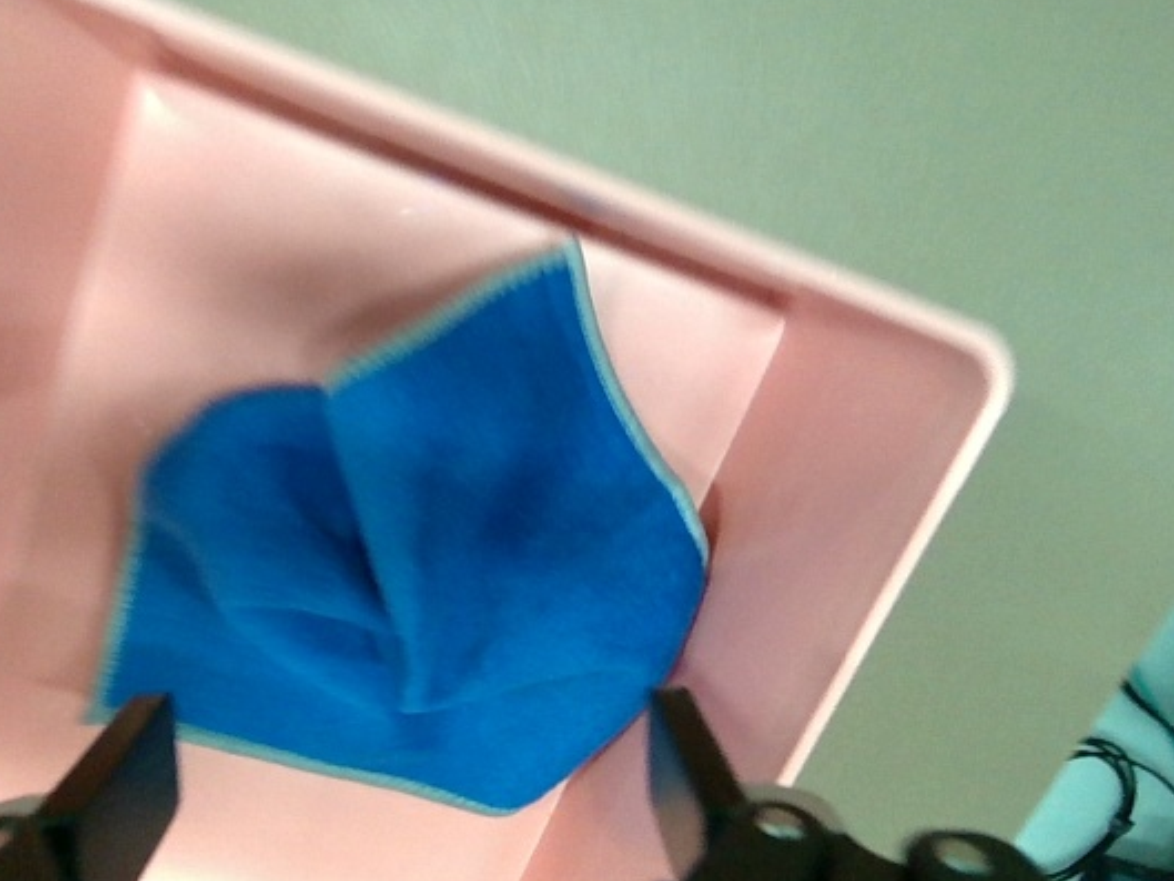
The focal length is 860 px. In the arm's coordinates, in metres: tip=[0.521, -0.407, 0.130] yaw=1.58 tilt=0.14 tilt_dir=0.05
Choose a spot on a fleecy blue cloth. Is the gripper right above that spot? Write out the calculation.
Fleecy blue cloth: at (413, 573)
Going straight down, the gripper lands at: (430, 495)
Offset right in the picture: about -0.005 m
Offset up in the picture: about -0.025 m
Picture right, in the arm's axes = (cos(yaw), sin(yaw)) = (cos(1.58), sin(1.58)) = (-0.009, 1.000)
Picture up, in the arm's axes = (-sin(yaw), cos(yaw)) = (-1.000, -0.009)
Move = offset right * picture right + offset up * picture up = -0.005 * (-0.009, 1.000) + (-0.025) * (-1.000, -0.009) = (0.025, -0.005) m
New position = tip + move = (0.521, -0.407) + (0.025, -0.005) = (0.546, -0.412) m
Length of the move = sqrt(0.025^2 + (-0.005)^2) = 0.025 m
Lined up (within 0.02 m)? 0.025 >= 0.02, so no
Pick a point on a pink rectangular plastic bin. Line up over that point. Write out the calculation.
Pink rectangular plastic bin: at (134, 211)
Going straight down, the gripper lands at: (430, 495)
Offset right in the picture: about -0.091 m
Offset up in the picture: about 0.088 m
Picture right, in the arm's axes = (cos(yaw), sin(yaw)) = (cos(1.58), sin(1.58)) = (-0.009, 1.000)
Picture up, in the arm's axes = (-sin(yaw), cos(yaw)) = (-1.000, -0.009)
Move = offset right * picture right + offset up * picture up = -0.091 * (-0.009, 1.000) + 0.088 * (-1.000, -0.009) = (-0.087, -0.092) m
New position = tip + move = (0.521, -0.407) + (-0.087, -0.092) = (0.434, -0.499) m
Length of the move = sqrt((-0.087)^2 + (-0.092)^2) = 0.127 m
Lined up to begin with (within 0.02 m)? 0.127 >= 0.02, so no
